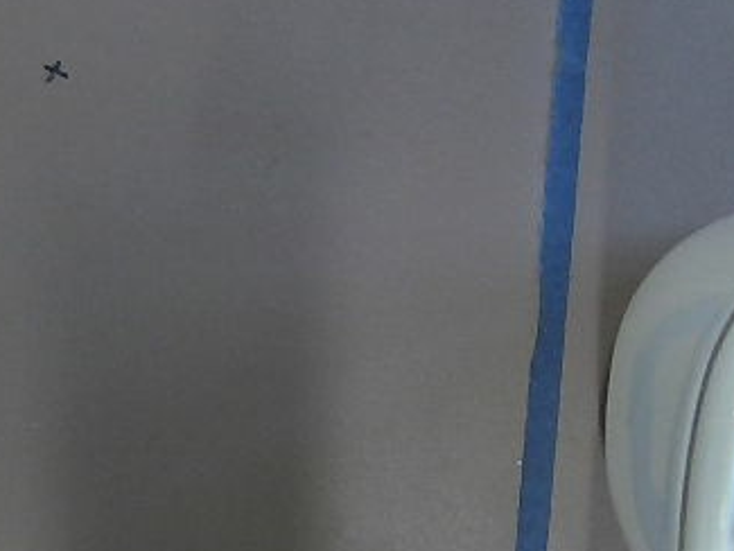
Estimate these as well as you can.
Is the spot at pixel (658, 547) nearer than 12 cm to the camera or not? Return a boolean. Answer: false
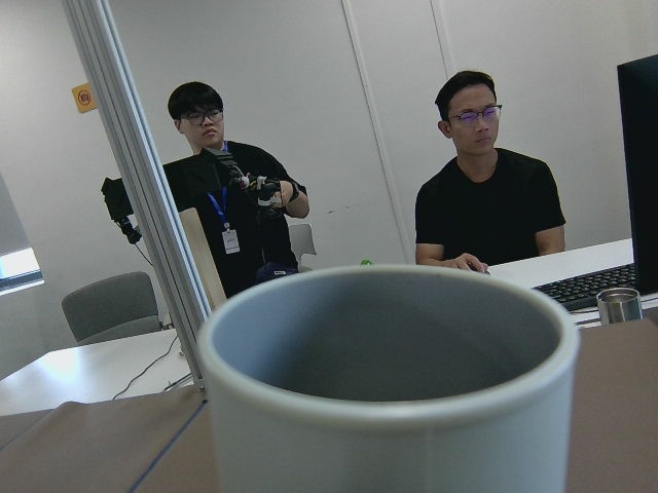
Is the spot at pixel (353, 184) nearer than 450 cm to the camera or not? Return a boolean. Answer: true
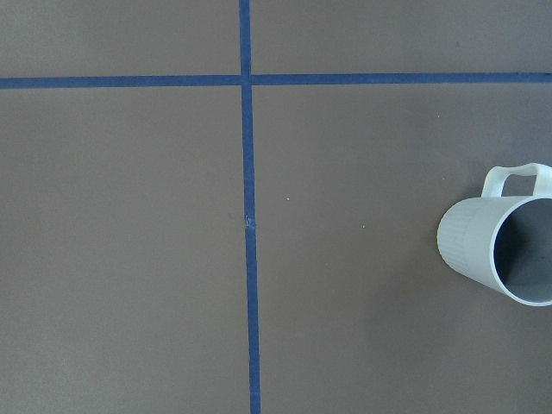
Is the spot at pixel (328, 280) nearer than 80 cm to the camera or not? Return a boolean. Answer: true
